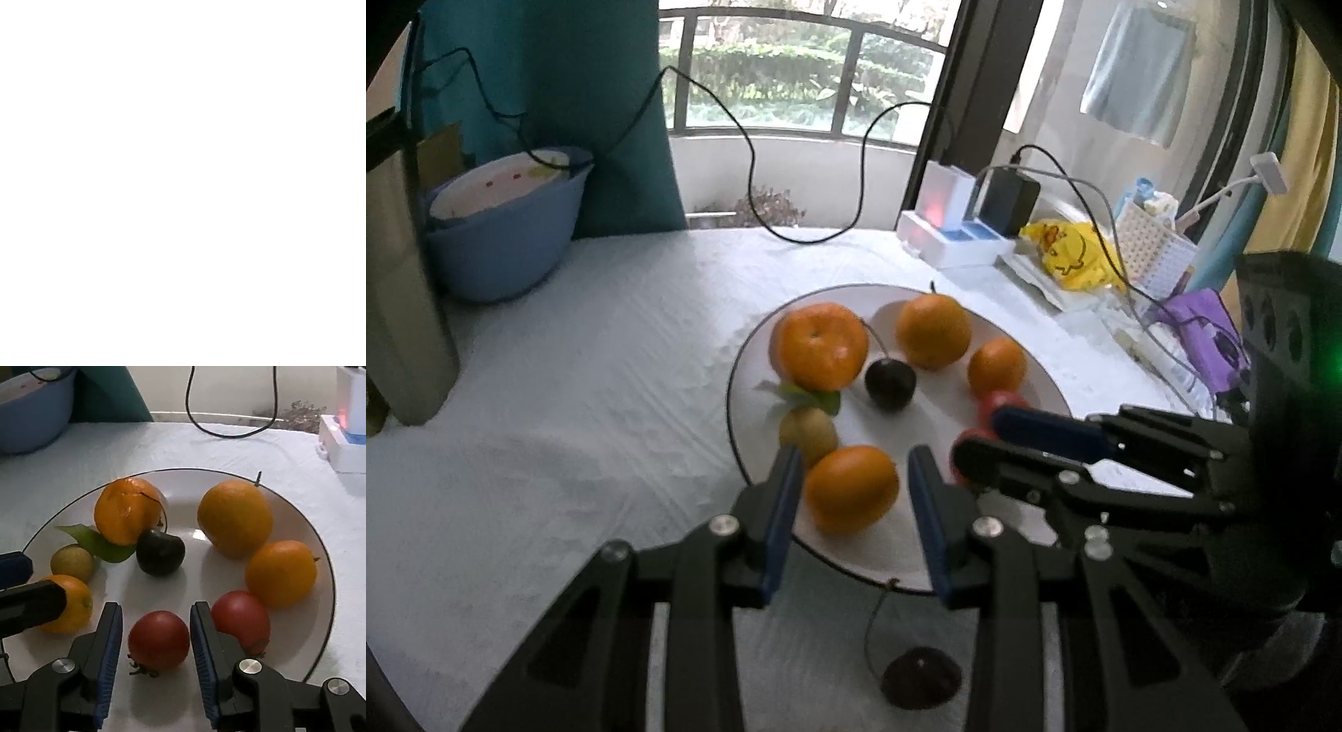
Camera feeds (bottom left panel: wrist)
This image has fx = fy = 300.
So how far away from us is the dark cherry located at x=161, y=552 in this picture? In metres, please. About 0.158m.
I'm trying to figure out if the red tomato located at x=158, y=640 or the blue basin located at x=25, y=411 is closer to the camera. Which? The red tomato.
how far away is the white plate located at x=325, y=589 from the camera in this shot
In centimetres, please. About 11.8cm.
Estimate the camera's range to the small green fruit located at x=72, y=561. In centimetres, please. About 16.4cm.
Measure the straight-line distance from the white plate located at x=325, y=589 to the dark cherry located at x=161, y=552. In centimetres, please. About 8.6cm.
